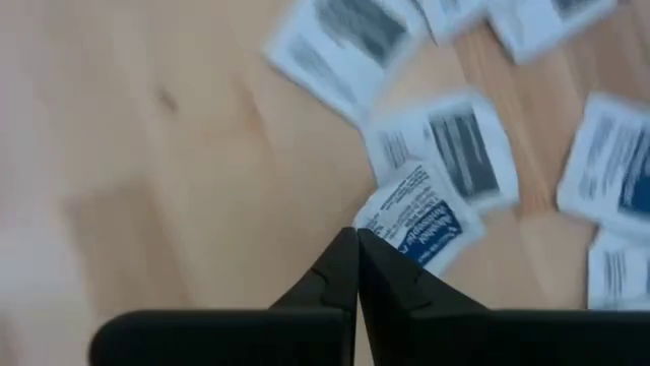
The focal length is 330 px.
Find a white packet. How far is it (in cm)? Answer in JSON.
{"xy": [416, 212], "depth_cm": 13.4}
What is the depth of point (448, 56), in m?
0.136
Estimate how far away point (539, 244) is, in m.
0.135
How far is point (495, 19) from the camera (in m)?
0.135
